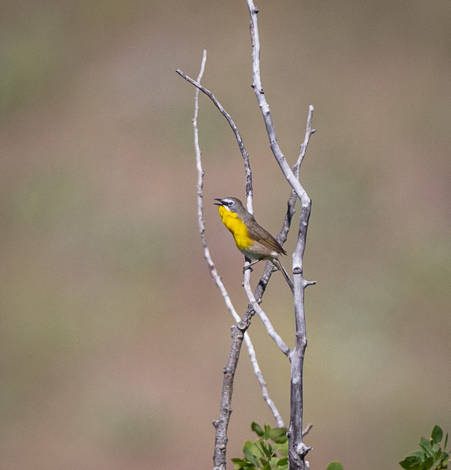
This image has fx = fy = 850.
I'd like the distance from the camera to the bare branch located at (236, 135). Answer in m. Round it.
1.2m.
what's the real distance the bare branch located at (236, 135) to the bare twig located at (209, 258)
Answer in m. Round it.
0.2m.
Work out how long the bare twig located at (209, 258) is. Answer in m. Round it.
0.5m.
